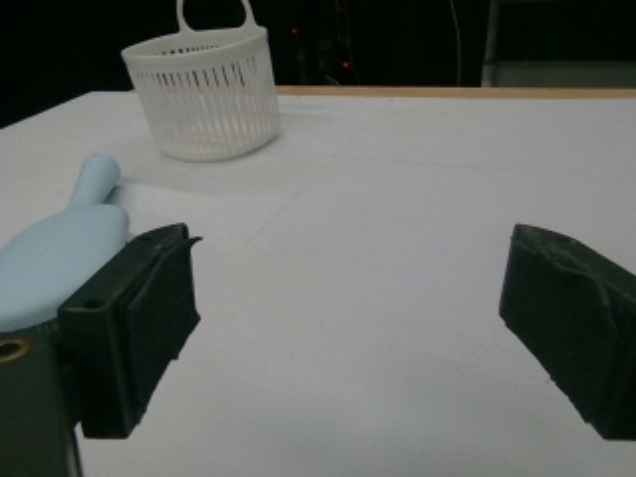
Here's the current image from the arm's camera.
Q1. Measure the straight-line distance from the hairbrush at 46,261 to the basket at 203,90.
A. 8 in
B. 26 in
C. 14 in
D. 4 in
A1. A

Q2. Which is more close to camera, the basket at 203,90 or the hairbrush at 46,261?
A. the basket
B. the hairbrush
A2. B

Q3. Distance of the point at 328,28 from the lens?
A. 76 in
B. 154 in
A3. A

